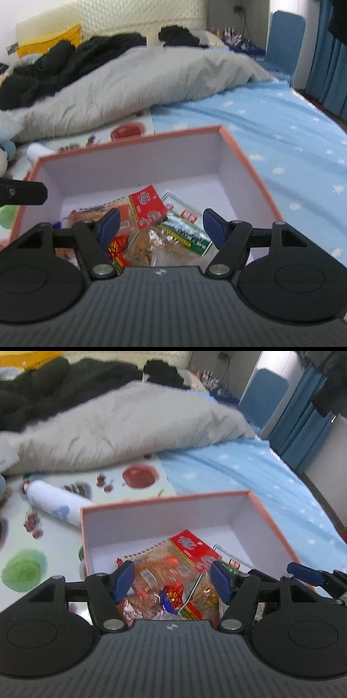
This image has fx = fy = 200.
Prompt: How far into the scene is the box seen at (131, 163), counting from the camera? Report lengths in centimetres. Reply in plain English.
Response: The box seen at (131, 163) is at a depth of 34.2cm.

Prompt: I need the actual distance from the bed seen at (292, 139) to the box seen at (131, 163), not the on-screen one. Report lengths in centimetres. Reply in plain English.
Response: The 3D distance between the bed seen at (292, 139) and the box seen at (131, 163) comes to 41.8cm.

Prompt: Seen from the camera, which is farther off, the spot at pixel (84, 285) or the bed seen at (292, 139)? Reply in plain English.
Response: Of the spot at pixel (84, 285) and the bed seen at (292, 139), the one with the larger depth is the bed seen at (292, 139).

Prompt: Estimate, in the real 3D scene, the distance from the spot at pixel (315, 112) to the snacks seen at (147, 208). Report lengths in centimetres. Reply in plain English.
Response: The actual distance between the spot at pixel (315, 112) and the snacks seen at (147, 208) is close to 70.5cm.

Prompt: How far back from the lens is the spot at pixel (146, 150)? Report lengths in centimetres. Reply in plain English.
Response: Looking through the camera, the spot at pixel (146, 150) is about 32.9cm away.

